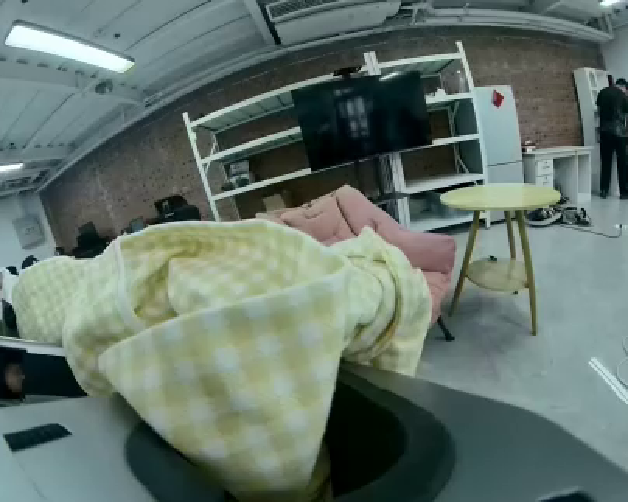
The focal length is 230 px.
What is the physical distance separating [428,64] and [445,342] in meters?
2.677

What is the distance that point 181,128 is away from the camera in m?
2.810

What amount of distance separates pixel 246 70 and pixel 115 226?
3377 millimetres

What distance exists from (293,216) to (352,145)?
1.182 m

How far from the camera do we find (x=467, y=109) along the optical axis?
2.129 metres

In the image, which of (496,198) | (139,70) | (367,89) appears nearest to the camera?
(496,198)

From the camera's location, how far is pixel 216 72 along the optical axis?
2433 millimetres

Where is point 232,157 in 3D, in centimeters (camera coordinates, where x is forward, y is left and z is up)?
(275.1, 102.9, 119.0)

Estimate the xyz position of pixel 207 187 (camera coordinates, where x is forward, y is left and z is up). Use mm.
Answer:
(2420, 1188, 716)

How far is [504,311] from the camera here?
124.7 centimetres

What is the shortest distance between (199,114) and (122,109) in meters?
1.382

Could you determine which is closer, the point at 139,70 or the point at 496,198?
the point at 496,198

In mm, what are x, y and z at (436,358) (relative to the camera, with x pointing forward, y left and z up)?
(1128, -651, -568)

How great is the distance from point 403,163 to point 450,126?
2.628 feet

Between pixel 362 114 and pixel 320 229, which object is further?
pixel 362 114

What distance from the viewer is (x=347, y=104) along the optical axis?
1.839 metres

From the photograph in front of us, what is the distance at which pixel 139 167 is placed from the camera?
3008mm

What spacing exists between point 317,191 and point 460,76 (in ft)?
6.961

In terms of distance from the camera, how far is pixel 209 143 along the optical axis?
2.856 metres

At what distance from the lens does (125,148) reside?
2916 millimetres

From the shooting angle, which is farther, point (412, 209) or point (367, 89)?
point (412, 209)

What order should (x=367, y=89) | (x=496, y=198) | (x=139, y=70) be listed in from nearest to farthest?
(x=496, y=198), (x=367, y=89), (x=139, y=70)

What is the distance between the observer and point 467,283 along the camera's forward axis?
5.296 ft
